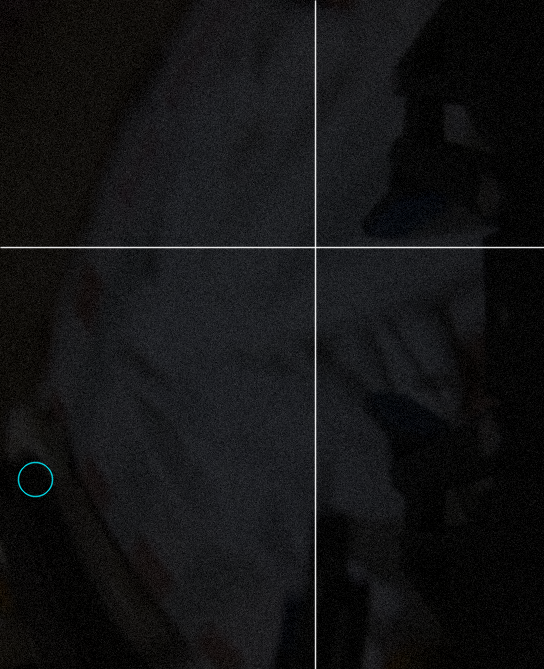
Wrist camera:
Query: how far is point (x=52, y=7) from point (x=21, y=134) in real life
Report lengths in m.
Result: Close to 0.146 m.
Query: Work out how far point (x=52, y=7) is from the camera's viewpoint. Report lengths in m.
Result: The depth is 0.270 m.
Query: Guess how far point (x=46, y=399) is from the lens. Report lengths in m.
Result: I'd say 0.551 m.
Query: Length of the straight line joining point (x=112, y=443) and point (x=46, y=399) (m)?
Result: ~0.212 m
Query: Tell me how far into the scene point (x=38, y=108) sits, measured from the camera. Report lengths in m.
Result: 0.344 m or so.
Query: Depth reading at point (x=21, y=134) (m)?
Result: Estimated at 0.350 m.
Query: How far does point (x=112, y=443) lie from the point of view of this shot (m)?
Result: Its depth is about 0.418 m.
